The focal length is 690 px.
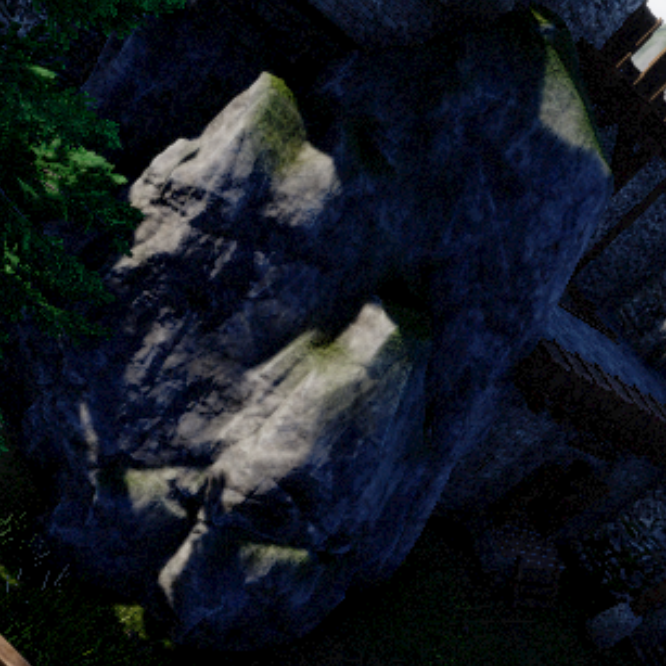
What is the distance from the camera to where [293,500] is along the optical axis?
11350 mm

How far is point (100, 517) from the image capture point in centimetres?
1120

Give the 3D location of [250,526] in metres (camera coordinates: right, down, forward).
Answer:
(-1.34, 3.24, 11.43)

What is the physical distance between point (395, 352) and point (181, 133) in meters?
5.17

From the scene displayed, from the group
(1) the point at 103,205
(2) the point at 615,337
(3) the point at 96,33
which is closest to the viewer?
(1) the point at 103,205

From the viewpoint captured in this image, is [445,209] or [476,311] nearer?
[445,209]

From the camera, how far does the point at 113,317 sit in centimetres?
1099

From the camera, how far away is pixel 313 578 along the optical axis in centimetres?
1200

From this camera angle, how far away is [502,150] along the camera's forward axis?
41.5 ft

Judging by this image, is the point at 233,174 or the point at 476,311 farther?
the point at 476,311

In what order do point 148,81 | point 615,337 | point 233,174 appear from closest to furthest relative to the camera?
point 233,174 < point 148,81 < point 615,337

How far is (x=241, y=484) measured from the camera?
36.8 feet

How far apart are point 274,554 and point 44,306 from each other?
207 inches

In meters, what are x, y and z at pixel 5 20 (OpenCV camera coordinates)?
(-6.20, -5.88, 14.48)

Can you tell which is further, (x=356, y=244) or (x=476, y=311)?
(x=476, y=311)

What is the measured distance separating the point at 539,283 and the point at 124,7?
362 inches

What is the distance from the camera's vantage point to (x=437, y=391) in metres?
13.5

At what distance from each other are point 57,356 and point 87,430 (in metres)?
1.23

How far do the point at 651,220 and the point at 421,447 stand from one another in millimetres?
14649

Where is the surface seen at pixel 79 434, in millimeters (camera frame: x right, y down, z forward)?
(-3955, 1660, 11195)

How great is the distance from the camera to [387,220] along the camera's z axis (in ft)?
38.4

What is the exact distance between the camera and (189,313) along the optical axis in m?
11.1

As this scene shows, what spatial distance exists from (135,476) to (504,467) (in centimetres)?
1044
